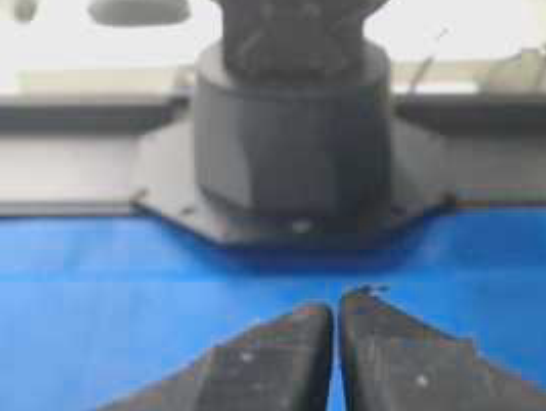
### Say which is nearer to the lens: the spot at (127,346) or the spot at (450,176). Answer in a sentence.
From the camera's viewpoint, the closer of the spot at (127,346) and the spot at (450,176) is the spot at (127,346).

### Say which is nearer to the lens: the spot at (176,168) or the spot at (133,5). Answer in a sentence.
From the camera's viewpoint, the closer of the spot at (176,168) and the spot at (133,5) is the spot at (176,168).

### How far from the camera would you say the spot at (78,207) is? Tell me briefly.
The spot at (78,207) is at a depth of 81.7 centimeters.

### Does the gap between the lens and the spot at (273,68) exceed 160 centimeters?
nope

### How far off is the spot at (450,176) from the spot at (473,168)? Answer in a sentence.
The spot at (473,168) and the spot at (450,176) are 2.5 centimeters apart.

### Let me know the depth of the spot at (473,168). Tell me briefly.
The scene depth at the spot at (473,168) is 87.8 centimeters.

